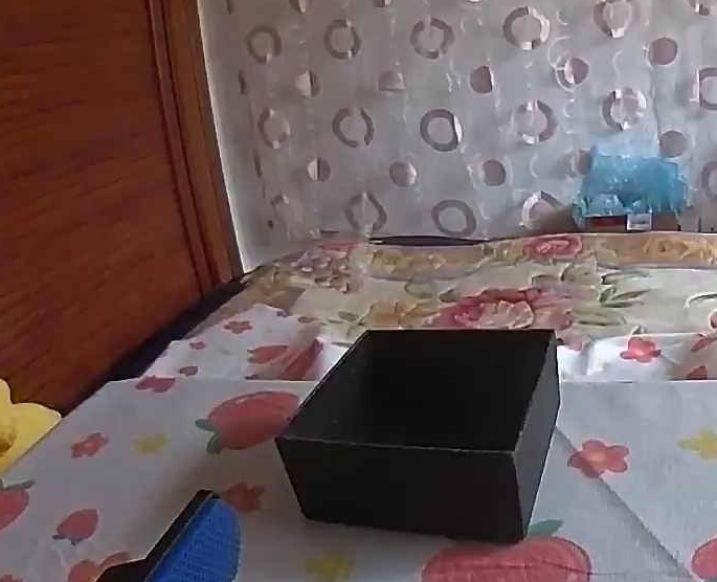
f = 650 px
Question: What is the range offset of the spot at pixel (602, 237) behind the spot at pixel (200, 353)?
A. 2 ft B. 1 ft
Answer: B.

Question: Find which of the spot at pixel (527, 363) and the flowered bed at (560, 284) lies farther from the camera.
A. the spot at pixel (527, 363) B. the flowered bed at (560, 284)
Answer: B.

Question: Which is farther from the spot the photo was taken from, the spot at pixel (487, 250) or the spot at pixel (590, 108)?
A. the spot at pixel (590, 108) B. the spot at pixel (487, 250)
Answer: A.

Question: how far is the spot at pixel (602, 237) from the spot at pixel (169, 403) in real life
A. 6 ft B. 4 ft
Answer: B.

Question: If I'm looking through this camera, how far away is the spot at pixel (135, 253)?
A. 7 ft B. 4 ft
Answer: B.

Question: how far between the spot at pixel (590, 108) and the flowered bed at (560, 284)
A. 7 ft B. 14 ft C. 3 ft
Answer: C.

